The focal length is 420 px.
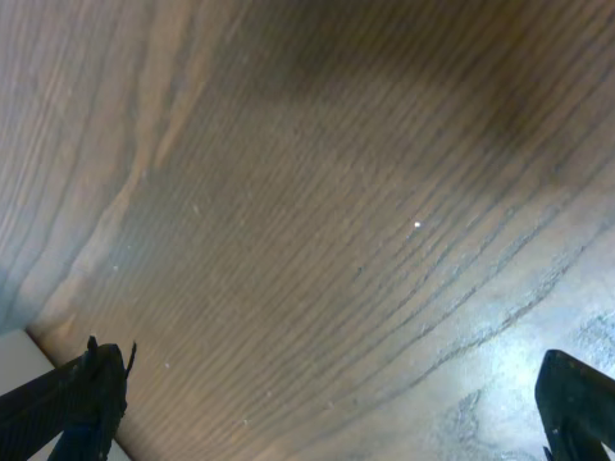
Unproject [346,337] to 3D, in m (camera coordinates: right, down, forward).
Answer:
(0.018, 0.049, 0.192)

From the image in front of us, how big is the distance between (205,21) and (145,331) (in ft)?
0.591

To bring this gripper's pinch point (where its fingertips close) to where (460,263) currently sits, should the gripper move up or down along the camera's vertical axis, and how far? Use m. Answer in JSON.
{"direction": "up", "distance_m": 0.022}

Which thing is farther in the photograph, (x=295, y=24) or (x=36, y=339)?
(x=36, y=339)

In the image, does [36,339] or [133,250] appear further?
[36,339]

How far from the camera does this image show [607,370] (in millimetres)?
142

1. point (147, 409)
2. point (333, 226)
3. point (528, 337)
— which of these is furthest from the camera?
point (147, 409)

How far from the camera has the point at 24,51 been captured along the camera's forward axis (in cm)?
24.8

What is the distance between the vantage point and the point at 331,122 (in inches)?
6.65

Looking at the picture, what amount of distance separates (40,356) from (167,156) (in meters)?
0.209

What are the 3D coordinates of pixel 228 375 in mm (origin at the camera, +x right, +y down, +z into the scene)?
(-44, 81, 235)

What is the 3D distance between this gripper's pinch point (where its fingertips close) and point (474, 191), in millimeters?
92

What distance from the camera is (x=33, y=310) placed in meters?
0.316

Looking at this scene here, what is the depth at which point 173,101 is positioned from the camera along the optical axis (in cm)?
20.5

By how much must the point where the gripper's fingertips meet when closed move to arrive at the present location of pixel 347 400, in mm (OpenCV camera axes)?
(15, 48, 106)

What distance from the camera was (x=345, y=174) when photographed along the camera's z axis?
17.2 cm

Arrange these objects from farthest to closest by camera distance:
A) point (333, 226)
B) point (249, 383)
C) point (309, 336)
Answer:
point (249, 383) → point (309, 336) → point (333, 226)

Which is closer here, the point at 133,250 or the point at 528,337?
the point at 528,337

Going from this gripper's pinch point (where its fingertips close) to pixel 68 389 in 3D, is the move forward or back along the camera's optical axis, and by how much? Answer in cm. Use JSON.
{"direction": "back", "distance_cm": 1.7}

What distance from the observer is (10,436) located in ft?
0.214

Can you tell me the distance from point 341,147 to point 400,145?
0.025 m

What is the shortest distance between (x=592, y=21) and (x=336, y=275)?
0.426ft

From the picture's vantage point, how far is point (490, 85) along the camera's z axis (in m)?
0.138

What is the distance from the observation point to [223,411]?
24.5 centimetres

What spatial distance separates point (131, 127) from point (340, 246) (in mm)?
130

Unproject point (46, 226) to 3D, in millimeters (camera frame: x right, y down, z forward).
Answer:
(-171, -3, 282)

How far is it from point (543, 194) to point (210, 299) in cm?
16.7
